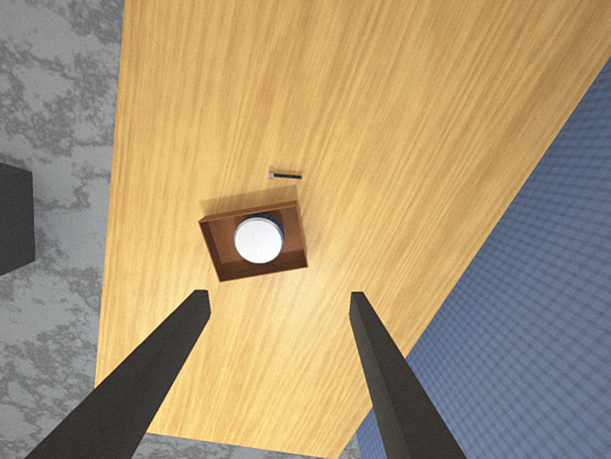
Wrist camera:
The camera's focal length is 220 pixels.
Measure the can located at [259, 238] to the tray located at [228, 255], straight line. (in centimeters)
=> roughly 8.8cm
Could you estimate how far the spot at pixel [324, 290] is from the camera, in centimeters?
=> roughly 45.9cm
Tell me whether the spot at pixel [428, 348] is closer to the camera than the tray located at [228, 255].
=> no
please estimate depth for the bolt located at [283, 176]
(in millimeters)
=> roughly 366mm
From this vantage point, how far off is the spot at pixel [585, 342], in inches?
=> roughly 13.3in
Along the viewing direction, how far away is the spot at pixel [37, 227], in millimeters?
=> roughly 1191mm
